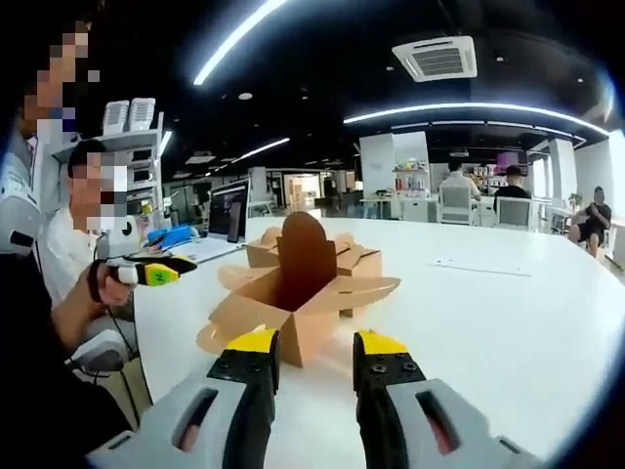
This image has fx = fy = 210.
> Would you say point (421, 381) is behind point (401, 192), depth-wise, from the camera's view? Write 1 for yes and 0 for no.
0
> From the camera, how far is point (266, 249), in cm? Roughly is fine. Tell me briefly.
That's 41cm.
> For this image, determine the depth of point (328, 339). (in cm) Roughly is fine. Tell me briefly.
25cm, roughly.
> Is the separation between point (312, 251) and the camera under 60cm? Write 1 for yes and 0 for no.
1
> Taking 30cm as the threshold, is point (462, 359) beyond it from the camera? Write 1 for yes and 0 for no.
0
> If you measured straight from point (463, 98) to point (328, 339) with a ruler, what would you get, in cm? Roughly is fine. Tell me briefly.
401cm
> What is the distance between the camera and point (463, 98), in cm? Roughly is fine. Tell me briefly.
That's 221cm.
